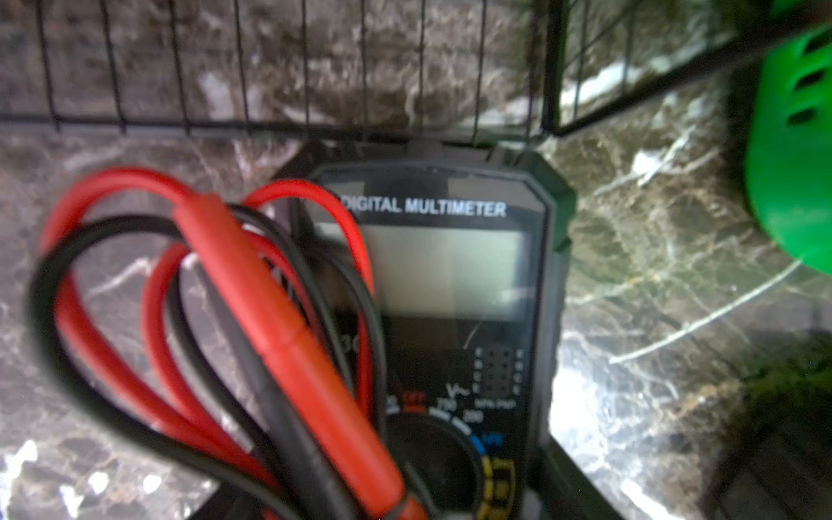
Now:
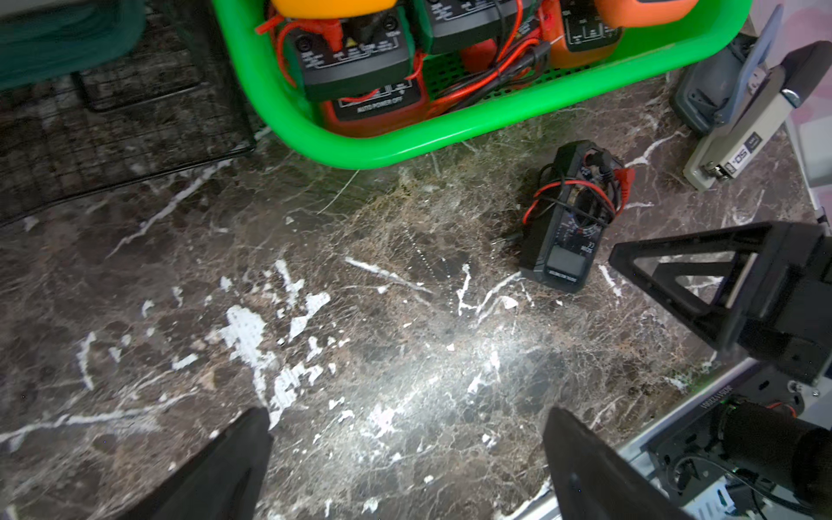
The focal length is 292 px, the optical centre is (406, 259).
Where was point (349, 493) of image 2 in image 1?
out of view
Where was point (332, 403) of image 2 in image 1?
out of view
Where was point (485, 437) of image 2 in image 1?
out of view
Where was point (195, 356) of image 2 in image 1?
out of view
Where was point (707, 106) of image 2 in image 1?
out of view
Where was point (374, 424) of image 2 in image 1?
out of view
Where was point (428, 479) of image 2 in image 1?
out of view
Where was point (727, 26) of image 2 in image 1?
out of view
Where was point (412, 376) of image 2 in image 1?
out of view
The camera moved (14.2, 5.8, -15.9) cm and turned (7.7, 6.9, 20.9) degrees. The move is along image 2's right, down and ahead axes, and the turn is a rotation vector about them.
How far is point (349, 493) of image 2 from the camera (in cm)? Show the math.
Same point in image 1: out of view, so can't triangulate
Depth by eye ≈ 26.0 cm
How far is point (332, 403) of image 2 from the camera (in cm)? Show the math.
Same point in image 1: out of view, so can't triangulate
Depth by eye ≈ 25.9 cm
